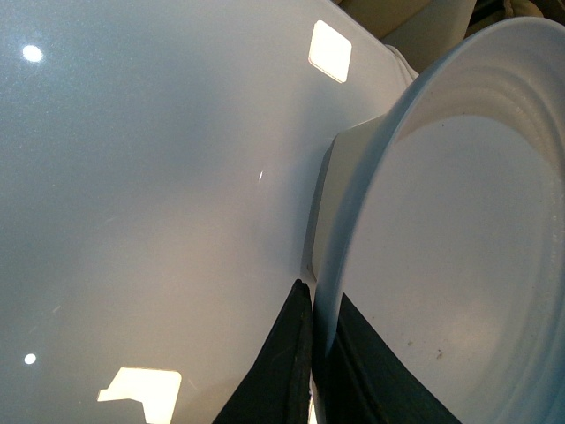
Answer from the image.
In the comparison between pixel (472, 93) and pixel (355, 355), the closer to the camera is pixel (355, 355).
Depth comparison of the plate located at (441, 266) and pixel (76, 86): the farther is pixel (76, 86).
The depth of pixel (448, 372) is 15.4cm.
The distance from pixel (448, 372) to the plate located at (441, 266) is 5.1cm.
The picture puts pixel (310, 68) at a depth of 54.5cm.
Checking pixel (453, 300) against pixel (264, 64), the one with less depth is pixel (453, 300).
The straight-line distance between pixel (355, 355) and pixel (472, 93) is 11.7cm.
